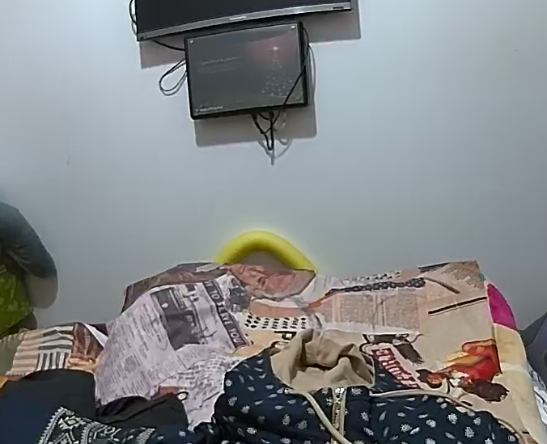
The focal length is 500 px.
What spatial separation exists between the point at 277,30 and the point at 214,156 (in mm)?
480

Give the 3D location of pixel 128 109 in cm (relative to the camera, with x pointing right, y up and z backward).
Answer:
(-52.2, 41.4, -171.8)

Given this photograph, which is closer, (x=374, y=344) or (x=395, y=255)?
(x=374, y=344)

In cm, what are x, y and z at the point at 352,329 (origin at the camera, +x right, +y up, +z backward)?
(14.2, -19.3, -87.8)

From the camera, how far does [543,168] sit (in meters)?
1.541

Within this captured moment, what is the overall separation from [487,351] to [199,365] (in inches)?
19.60

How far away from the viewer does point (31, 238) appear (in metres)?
1.765

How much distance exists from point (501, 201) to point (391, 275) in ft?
2.698

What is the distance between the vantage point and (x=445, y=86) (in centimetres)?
154.1

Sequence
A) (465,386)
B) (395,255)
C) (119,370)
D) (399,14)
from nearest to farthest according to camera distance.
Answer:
(465,386) < (119,370) < (399,14) < (395,255)

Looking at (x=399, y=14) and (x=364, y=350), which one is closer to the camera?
(x=364, y=350)

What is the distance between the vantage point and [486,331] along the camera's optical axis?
83.5cm

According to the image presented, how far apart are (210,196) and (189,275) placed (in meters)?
0.748

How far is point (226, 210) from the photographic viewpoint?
5.728ft

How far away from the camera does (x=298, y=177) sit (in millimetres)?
1685

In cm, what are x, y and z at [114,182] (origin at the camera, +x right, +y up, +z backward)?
(-58.5, 15.9, -178.0)

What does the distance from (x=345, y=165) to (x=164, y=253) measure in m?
0.724

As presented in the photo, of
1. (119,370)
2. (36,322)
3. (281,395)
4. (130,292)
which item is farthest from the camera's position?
(36,322)

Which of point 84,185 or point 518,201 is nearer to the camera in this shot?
point 518,201

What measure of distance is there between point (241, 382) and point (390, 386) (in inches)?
7.92

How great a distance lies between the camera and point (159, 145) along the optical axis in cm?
172.8

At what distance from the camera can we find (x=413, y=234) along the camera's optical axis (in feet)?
5.466

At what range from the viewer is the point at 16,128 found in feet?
5.868
